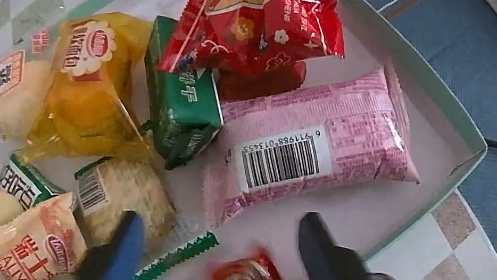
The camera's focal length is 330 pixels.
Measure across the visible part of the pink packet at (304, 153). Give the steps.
Real size ≈ 4.5 cm
Opposite edges: (291, 91), (312, 190)
Apparent size = sqrt((312 - 291)^2 + (190 - 91)^2) = 101 px
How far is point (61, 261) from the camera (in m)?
0.120
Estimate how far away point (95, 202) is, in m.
0.162
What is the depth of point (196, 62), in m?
0.147
